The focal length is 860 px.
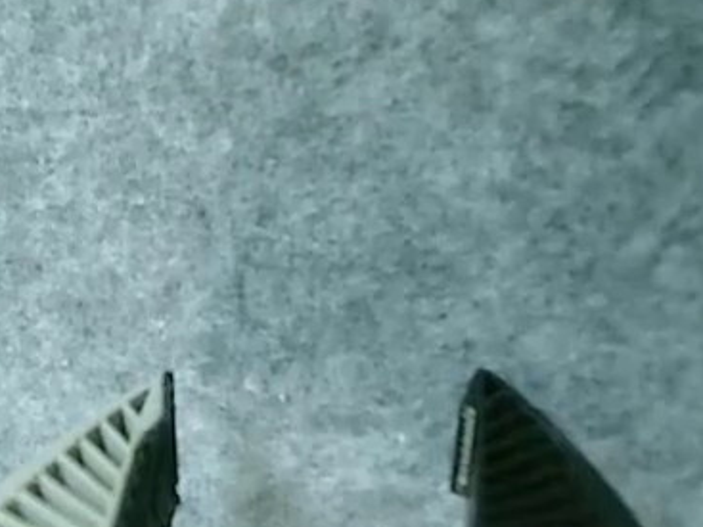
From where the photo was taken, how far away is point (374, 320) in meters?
0.17

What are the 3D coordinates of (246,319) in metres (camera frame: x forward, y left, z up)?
(0.174, 0.021, -0.011)

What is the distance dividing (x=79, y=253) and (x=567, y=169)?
98 mm

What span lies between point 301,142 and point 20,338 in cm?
7.7

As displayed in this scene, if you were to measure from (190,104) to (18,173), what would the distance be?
1.60 inches

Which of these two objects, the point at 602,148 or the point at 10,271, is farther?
the point at 10,271

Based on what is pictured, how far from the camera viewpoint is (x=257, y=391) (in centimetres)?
17.8

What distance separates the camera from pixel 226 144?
0.17 metres

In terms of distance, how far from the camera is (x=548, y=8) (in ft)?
0.50

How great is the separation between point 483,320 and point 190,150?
0.214 feet

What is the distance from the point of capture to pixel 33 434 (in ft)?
0.62

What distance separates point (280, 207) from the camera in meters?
0.17

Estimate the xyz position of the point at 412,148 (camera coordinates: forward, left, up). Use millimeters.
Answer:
(161, -11, 21)

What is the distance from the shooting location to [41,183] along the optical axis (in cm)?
17.4

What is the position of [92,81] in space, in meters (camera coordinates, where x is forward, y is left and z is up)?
(0.167, 0.051, 0.036)

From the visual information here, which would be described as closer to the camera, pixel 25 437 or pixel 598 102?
pixel 598 102

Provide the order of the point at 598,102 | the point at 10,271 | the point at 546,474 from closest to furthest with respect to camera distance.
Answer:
the point at 546,474 < the point at 598,102 < the point at 10,271

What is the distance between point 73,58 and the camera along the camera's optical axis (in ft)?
0.55

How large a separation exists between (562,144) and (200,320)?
0.254 feet

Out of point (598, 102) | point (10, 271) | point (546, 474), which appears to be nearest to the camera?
point (546, 474)

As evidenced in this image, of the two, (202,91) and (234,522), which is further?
(234,522)

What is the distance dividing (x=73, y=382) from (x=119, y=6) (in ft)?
0.26

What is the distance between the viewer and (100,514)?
97 millimetres
